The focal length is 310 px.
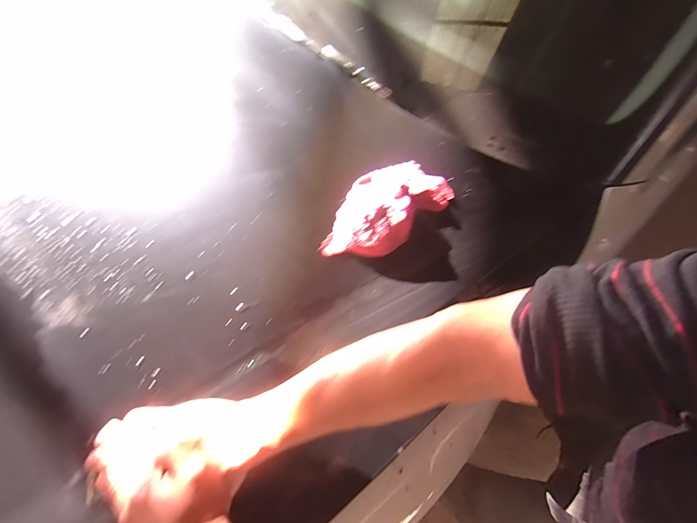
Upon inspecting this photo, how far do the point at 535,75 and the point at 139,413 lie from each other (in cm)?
183.6

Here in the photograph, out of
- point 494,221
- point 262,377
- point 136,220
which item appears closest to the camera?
point 262,377

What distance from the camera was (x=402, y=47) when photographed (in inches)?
23.38

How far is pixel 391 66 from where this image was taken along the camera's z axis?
2.035 ft

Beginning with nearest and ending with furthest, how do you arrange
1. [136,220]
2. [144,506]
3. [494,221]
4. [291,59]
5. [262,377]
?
1. [144,506]
2. [262,377]
3. [136,220]
4. [494,221]
5. [291,59]

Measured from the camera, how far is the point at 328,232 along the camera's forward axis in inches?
17.96

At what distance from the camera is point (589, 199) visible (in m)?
0.55

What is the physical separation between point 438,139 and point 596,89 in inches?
45.60

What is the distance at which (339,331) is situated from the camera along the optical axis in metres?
0.44

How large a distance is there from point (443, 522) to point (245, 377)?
1.34 meters

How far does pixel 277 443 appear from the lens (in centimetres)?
30.5

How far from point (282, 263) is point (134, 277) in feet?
0.66

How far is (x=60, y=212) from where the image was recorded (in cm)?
44.0

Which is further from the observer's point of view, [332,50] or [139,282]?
[332,50]

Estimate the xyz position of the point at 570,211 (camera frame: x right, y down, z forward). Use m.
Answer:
(0.385, -0.087, 0.534)

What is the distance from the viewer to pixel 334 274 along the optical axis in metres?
0.45

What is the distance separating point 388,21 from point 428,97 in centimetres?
17.3

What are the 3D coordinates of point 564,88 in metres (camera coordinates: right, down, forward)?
(0.917, -0.734, 1.309)

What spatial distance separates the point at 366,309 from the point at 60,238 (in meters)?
0.44

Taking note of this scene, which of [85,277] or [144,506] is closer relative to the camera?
[144,506]

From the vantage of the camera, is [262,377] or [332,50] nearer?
[262,377]

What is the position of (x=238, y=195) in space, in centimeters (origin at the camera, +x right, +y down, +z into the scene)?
(-16.3, -9.8, 45.9)

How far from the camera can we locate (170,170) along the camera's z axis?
18.43 inches
